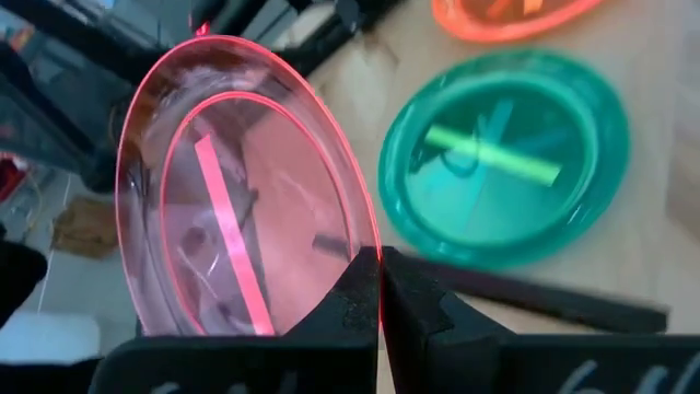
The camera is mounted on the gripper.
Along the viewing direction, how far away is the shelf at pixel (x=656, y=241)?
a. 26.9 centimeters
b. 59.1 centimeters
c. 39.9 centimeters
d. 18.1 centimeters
d.
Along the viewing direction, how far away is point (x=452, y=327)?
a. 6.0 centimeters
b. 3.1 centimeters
a.
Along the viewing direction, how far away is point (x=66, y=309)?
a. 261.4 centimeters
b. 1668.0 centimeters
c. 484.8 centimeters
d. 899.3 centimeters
a.
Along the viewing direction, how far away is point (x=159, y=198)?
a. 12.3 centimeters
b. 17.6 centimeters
b.
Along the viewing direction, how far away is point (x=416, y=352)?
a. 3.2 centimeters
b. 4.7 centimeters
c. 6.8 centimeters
c.
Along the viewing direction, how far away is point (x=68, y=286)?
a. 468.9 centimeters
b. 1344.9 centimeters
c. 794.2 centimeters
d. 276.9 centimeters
d.
